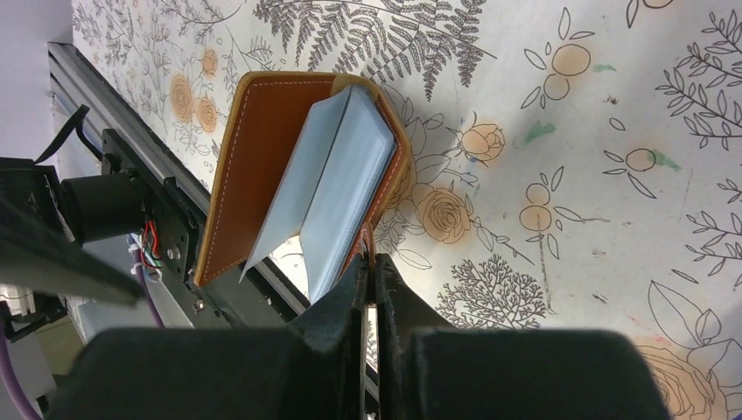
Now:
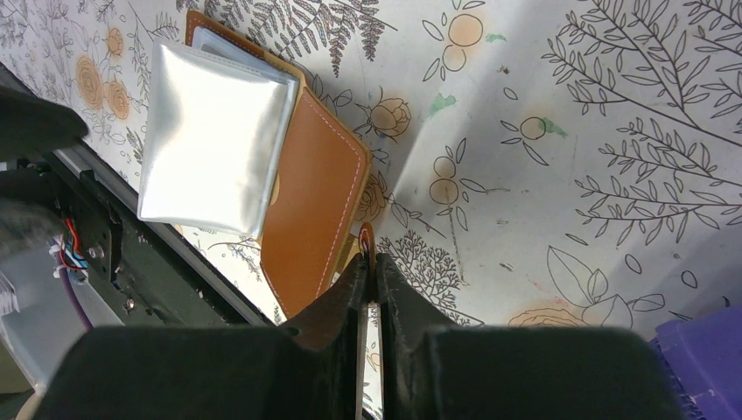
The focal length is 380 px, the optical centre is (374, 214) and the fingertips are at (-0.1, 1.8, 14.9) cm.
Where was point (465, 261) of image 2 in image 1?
[554, 289]
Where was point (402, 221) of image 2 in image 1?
[488, 245]
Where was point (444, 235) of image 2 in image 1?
[533, 262]
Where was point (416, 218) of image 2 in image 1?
[502, 243]
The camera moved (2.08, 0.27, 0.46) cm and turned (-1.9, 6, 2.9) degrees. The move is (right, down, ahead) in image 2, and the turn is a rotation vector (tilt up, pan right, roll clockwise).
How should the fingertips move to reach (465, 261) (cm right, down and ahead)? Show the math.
Match in image 1: (554, 289)
Lens distortion: small
With the camera's turn undone = (554, 289) rotated by (1.9, -6, -2.9) degrees = (510, 265)
Parallax in x = 510 - 465 = 45 px
Pixels from centre = 510 - 374 = 136 px
Depth = (focal length * move right - pixels from centre * move ahead) / parallax = (380 * 2.08 - 136 * 0.46) / 45 = (790.4 - 62.56) / 45 = 727.84 / 45 = 16.2 cm
Right of the camera = (x - centre x) * depth / focal length = (465 - 374) * 16.2 / 380 = 3.9 cm
Down from the camera = (y - centre y) * depth / focal length = (261 - 214) * 16.2 / 380 = 2.0 cm
Offset = (right, down, depth) - fingertips = (3.9, 2.0, 16.2) - (-0.1, 1.8, 14.9) = (4.0, 0.2, 1.3) cm
Would closing now pinch that exact spot? maybe
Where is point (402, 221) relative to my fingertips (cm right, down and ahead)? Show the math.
Match in image 1: (488, 245)
Lens distortion: small
With the camera's turn undone = (488, 245) rotated by (1.9, -6, -2.9) degrees = (447, 227)
Parallax in x = 447 - 402 = 45 px
Pixels from centre = 447 - 374 = 73 px
Depth = (focal length * move right - pixels from centre * move ahead) / parallax = (380 * 2.08 - 73 * 0.46) / 45 = (790.4 - 33.58) / 45 = 756.82 / 45 = 16.8 cm
Right of the camera = (x - centre x) * depth / focal length = (402 - 374) * 16.8 / 380 = 1.2 cm
Down from the camera = (y - centre y) * depth / focal length = (221 - 214) * 16.8 / 380 = 0.3 cm
Offset = (right, down, depth) - fingertips = (1.2, 0.3, 16.8) - (-0.1, 1.8, 14.9) = (1.3, -1.5, 1.9) cm
Would closing now pinch that exact spot? no
